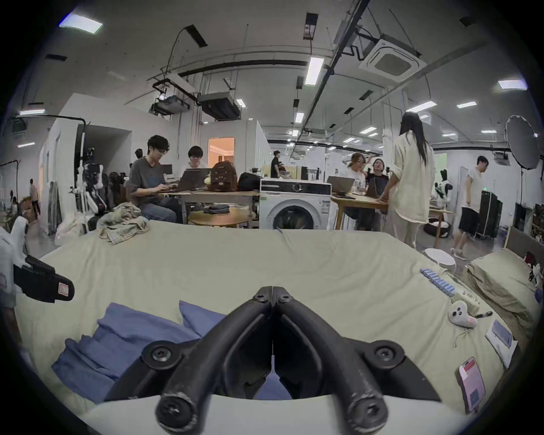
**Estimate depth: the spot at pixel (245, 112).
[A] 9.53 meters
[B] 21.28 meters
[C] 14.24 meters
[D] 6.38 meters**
D

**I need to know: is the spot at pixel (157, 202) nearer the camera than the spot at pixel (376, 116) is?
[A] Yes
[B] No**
A

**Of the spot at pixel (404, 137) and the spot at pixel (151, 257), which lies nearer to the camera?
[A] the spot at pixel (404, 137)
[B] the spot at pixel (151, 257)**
B

